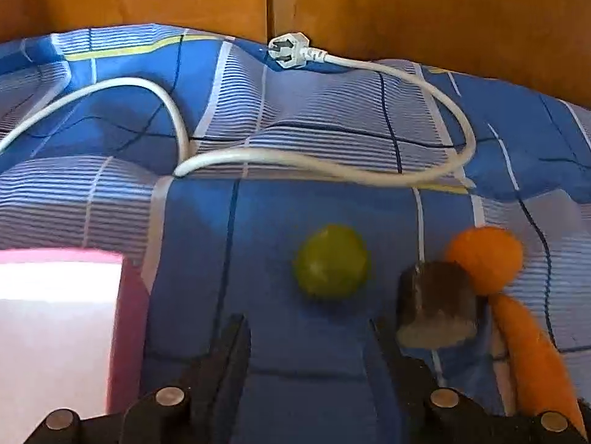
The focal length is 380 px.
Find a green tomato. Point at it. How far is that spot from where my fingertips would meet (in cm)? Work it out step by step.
Where the fingertips would meet: pixel (304, 324), depth: about 13.1 cm
Green tomato: pixel (333, 257), depth: about 15.2 cm
Ahead = object depth - fingertip depth = 15.2 - 13.1 = 2.1 cm
Right of the fingertips: about 1.2 cm
Down from the fingertips: about -2.2 cm
Total distance = sqrt(ahead^2 + right^2 + down^2) = sqrt(2.1^2 + 1.2^2 + (-2.2)^2) = 3.3 cm
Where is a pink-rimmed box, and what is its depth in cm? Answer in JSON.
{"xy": [52, 323], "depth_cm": 13.8}
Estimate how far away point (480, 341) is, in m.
0.156
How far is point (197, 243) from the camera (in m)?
0.173
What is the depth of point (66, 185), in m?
0.177
